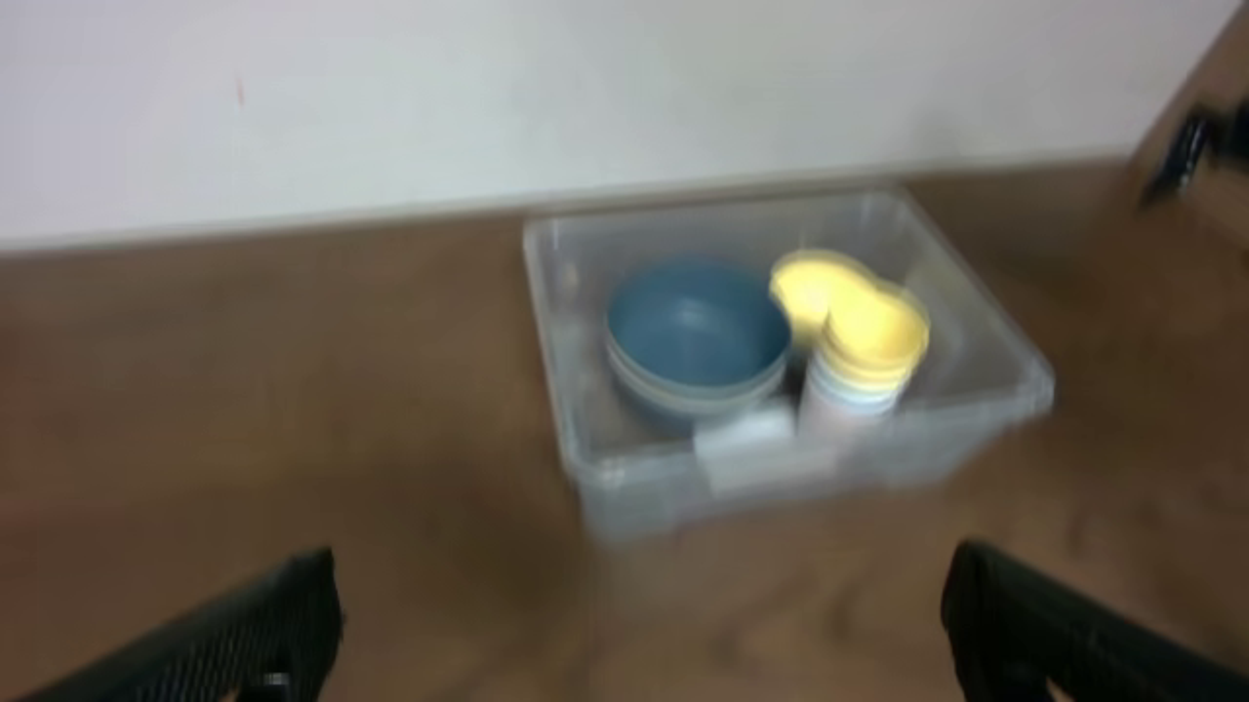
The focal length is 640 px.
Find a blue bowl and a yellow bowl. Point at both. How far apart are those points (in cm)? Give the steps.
Blue bowl: at (695, 318), depth ≈ 63.0 cm
Yellow bowl: at (822, 279), depth ≈ 64.6 cm
Difference in the image plane ≈ 13.7 cm
Depth difference = 64.6 - 63.0 = 1.6 cm
Total distance = sqrt(difference in the image plane^2 + depth difference^2) = sqrt(13.7^2 + 1.6^2) = 13.8 cm
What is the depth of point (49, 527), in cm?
50.9
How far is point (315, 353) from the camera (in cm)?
64.3
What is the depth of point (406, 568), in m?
0.504
